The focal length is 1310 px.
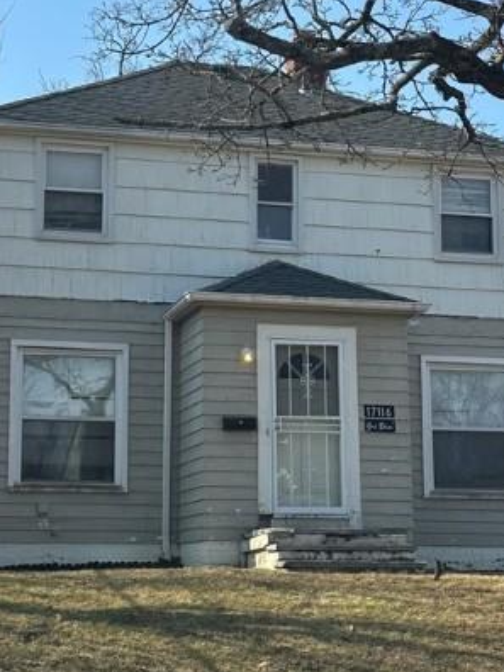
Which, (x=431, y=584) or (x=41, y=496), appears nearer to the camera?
(x=431, y=584)

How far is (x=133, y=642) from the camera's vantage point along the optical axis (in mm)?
10473

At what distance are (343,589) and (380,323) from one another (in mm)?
4444

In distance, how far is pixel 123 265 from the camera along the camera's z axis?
16.8 meters

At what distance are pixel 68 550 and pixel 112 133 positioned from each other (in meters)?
5.29

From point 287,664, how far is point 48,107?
943 centimetres

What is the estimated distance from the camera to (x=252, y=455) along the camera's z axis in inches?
612

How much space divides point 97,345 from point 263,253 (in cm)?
254

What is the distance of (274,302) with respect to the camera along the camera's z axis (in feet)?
51.4

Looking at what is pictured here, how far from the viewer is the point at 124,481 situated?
16312mm

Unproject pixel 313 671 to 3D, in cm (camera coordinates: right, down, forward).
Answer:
(46, 254, 1001)

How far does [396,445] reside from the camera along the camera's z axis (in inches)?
626

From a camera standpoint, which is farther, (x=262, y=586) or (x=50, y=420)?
(x=50, y=420)

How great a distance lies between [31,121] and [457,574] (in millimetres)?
7687

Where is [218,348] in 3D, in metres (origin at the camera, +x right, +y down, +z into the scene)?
(-0.41, 0.15, 15.73)

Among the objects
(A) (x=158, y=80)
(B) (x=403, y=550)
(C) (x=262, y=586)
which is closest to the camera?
(C) (x=262, y=586)

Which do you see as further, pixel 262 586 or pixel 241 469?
pixel 241 469

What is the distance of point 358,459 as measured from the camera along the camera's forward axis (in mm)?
15730

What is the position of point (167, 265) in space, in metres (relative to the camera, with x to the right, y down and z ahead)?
(-1.10, -0.92, 16.92)

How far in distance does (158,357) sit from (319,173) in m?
3.34

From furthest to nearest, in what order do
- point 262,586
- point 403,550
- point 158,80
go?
point 158,80
point 403,550
point 262,586

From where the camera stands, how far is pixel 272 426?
15677 mm

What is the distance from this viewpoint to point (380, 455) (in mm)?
15796
